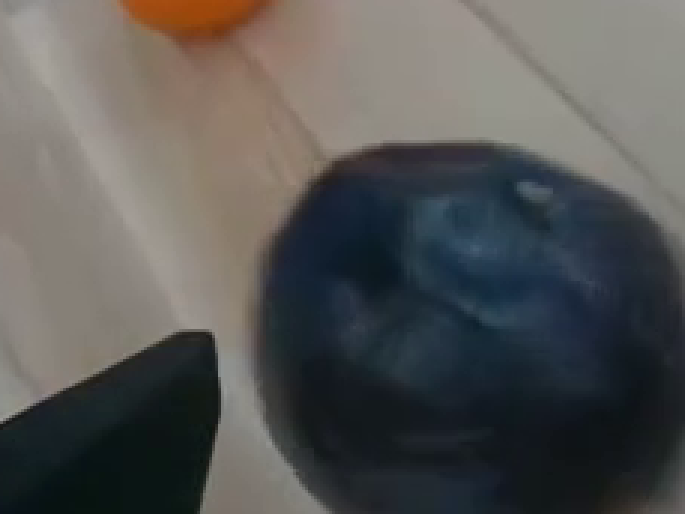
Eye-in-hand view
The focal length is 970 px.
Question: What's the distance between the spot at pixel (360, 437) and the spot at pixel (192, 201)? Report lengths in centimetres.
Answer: 10.8 cm

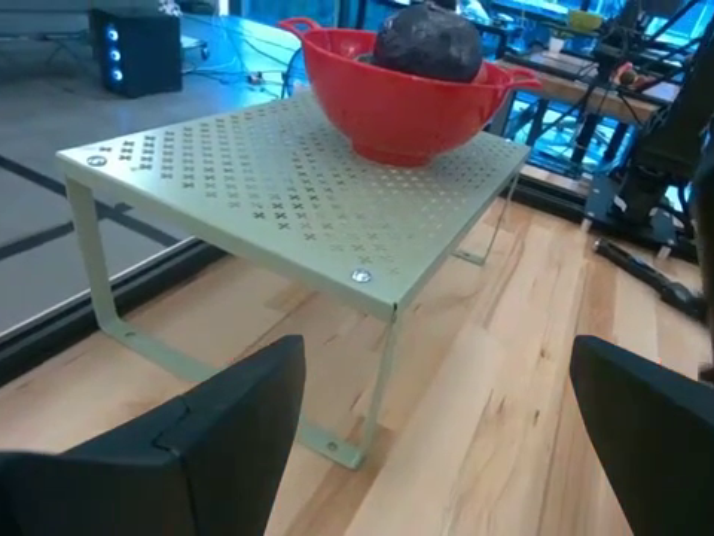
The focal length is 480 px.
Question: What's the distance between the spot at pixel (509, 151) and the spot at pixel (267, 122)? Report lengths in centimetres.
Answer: 21.6 cm

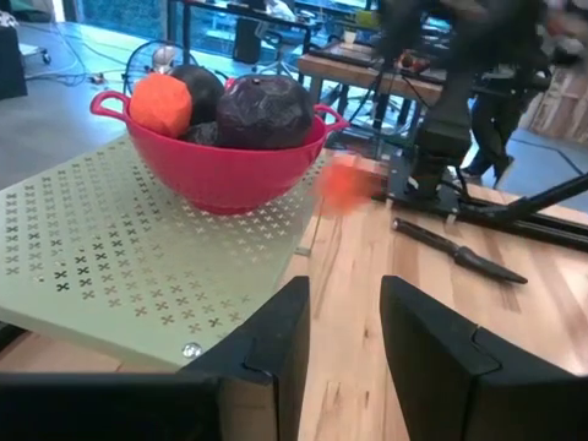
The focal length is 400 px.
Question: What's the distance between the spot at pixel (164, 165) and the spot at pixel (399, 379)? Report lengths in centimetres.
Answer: 22.2 cm

